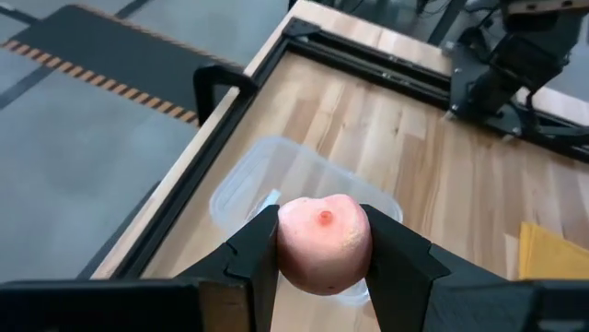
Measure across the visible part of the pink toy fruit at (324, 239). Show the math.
Actual span ≈ 2.9 cm
Edges: (322, 198), (327, 295)
Apparent span = √((327 - 322)² + (295 - 198)²) = 97 px
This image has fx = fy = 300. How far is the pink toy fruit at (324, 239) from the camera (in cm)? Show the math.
Depth = focal length × actual span / apparent span = 300 × 2.9 / 97 = 9.0 cm
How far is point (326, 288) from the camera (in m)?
0.086
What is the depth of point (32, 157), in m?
1.278
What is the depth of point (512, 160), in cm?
48.8
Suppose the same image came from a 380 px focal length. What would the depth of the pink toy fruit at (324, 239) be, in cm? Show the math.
Depth = focal length × actual span / apparent span = 380 × 2.9 / 97 = 11.4 cm
